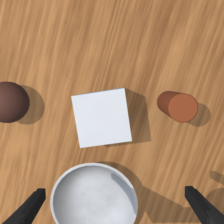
fingertips to the cylinder along approach axis - 4.0 cm
move to the cube in tool frame - Left by 1.1 cm, up by 4.1 cm and forward by 5.7 cm
the cylinder lateral side relative to the gripper - Right
the ball lateral offset from jaws - Left by 9.7 cm
the bowl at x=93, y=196 in-plane TCP correction - Left by 2.4 cm and down by 5.8 cm
